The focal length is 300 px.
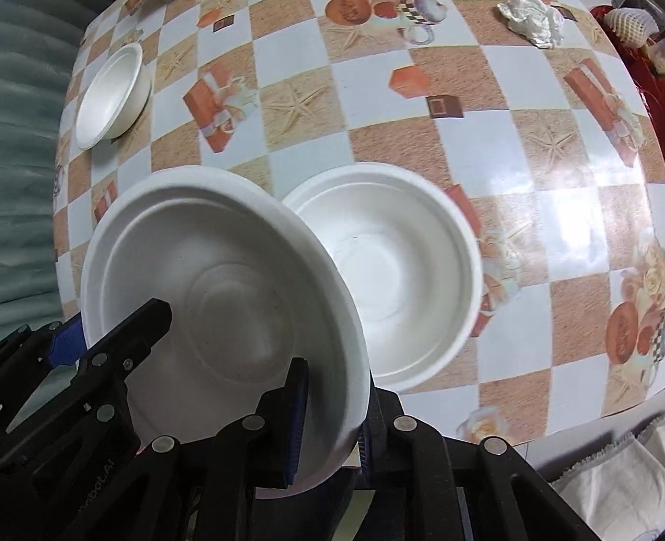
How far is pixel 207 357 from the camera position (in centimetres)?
12.6

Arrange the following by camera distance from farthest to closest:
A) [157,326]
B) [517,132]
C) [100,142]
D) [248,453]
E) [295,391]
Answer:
[100,142]
[517,132]
[157,326]
[295,391]
[248,453]

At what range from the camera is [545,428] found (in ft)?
0.567

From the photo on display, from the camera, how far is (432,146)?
0.188 m

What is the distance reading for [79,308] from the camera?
0.930 feet

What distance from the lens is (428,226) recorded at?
16.9 cm

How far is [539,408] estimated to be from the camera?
0.175 m

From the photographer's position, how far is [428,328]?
6.88 inches

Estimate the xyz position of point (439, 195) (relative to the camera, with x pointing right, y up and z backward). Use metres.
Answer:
(0.057, 0.041, -0.146)

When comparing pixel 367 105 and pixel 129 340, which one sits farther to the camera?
pixel 367 105

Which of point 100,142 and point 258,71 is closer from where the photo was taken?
point 258,71

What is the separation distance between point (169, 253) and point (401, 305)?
0.477ft

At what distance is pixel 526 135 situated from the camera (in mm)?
170

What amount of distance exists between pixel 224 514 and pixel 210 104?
11.45 inches

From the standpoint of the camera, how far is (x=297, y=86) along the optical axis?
0.207 metres

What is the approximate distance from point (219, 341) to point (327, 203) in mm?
102

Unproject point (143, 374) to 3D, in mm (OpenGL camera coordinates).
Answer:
(-90, -47, -112)

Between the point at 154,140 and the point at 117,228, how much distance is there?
21.5cm

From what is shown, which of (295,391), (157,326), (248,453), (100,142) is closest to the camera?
(248,453)

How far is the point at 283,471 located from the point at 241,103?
10.30 inches

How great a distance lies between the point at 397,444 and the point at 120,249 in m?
0.124

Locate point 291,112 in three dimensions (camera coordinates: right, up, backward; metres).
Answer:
(-0.032, 0.126, -0.209)

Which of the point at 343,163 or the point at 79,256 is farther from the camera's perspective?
the point at 79,256
